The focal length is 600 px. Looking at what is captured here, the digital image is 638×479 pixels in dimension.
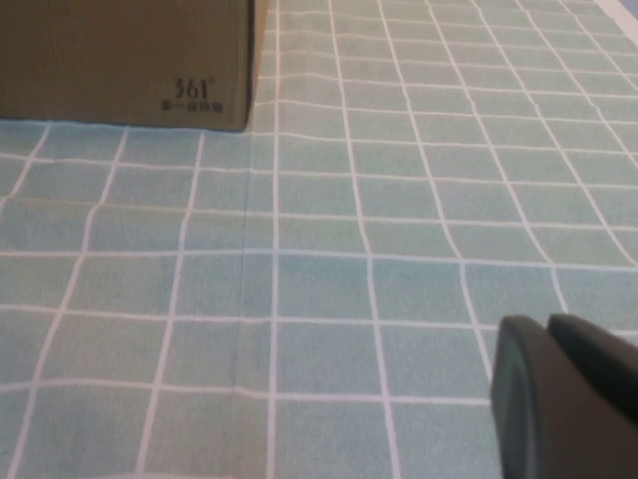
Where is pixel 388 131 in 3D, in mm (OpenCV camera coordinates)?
(51, -86, 430)

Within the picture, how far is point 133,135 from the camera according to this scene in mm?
402

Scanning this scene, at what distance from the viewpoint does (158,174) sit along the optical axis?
37.2 centimetres

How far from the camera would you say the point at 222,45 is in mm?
368

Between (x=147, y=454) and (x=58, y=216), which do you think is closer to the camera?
(x=147, y=454)

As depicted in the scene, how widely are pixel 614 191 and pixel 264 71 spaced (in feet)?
0.88

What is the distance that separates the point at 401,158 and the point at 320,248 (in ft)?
0.36

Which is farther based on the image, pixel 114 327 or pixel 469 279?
pixel 469 279

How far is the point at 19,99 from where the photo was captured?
0.39 meters

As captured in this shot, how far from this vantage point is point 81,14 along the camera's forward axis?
13.86 inches

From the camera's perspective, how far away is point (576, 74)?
0.52m

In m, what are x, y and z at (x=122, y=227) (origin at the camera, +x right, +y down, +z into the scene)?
(-0.106, -0.014, 0.333)

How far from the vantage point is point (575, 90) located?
494 millimetres

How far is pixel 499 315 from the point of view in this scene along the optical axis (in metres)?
0.31

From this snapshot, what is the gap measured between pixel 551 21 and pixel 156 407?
542mm

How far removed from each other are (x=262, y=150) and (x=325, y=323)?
0.15 metres

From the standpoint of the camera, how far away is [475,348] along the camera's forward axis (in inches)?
11.44

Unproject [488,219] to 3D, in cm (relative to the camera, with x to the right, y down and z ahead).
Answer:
(10.3, -2.0, 36.4)

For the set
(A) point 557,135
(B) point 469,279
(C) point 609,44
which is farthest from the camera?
(C) point 609,44

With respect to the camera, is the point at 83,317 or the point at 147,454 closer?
the point at 147,454

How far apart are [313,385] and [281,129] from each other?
0.21m

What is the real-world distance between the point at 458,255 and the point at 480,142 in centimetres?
12.5

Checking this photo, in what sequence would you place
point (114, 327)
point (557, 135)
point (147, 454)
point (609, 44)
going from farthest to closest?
point (609, 44) > point (557, 135) > point (114, 327) > point (147, 454)
